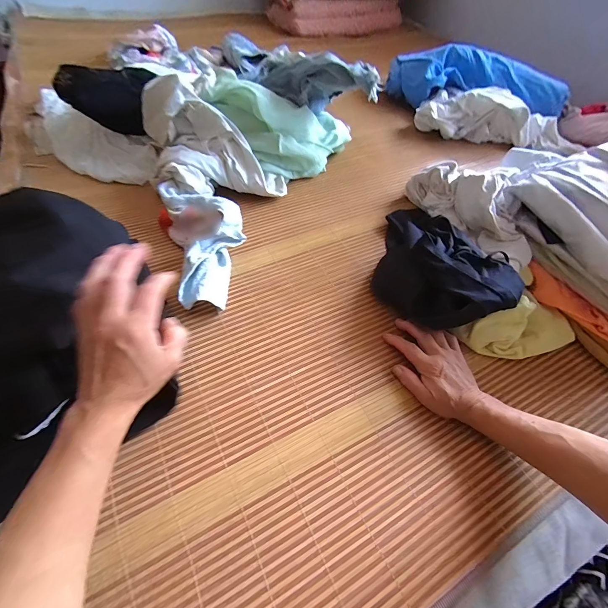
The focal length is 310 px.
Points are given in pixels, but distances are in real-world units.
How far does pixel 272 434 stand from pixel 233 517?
8.7 cm

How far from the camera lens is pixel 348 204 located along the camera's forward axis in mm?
623

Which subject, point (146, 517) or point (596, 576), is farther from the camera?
point (596, 576)

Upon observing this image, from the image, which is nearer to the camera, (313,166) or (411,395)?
(411,395)

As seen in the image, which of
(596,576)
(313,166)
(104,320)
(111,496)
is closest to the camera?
(104,320)

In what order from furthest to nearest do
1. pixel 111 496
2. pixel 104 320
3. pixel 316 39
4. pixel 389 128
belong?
pixel 316 39 > pixel 389 128 > pixel 111 496 > pixel 104 320

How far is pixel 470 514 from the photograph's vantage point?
1.076ft

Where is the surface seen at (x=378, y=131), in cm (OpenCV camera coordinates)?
(19.5, -45.0, 80.4)

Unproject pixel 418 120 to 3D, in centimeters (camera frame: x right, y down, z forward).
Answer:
(30.8, -49.6, 83.0)

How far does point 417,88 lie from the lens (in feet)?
2.88

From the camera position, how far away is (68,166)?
63.7cm

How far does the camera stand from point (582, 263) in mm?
438

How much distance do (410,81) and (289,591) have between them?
1131 mm

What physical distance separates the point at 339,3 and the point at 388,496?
1.67 m

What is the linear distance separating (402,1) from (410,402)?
1.72m

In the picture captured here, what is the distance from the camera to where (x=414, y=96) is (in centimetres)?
89.4

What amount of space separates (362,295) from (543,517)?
0.33 m

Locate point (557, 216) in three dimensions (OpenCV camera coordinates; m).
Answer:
(0.376, -0.130, 0.455)

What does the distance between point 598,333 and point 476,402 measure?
0.22 m

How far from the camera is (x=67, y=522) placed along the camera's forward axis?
204 millimetres

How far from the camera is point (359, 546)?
31.0 centimetres

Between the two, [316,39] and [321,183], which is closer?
[321,183]

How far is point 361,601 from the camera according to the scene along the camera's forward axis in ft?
0.93
